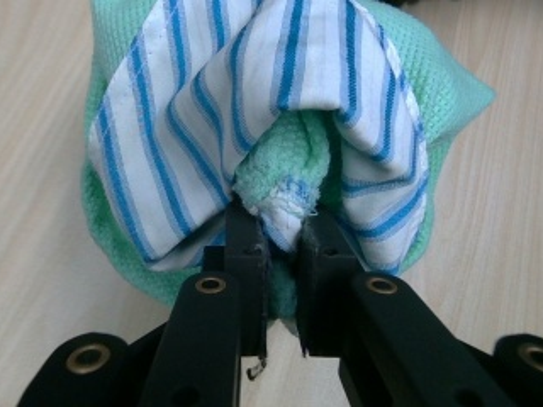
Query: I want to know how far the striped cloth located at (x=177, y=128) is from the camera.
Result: 0.093 m
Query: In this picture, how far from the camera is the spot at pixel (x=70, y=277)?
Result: 0.177 m
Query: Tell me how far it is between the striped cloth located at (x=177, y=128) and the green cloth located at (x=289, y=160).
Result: 0.030 m
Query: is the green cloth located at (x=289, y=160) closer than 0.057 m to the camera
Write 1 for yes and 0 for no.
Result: 0
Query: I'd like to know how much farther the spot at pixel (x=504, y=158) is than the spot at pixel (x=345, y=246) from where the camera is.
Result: 0.158 m
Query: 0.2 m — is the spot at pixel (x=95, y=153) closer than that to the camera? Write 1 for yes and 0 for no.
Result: 1
